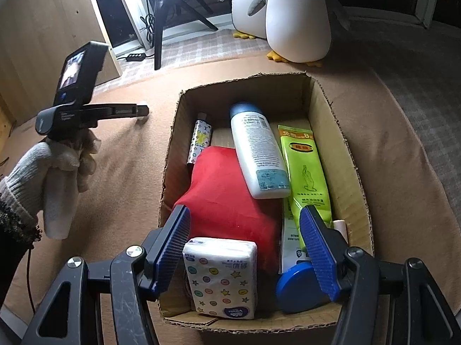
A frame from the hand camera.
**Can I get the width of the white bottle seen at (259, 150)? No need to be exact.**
~5 cm.

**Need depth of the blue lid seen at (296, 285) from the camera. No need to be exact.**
~15 cm.

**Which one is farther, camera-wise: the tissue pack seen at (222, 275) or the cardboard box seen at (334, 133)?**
The cardboard box.

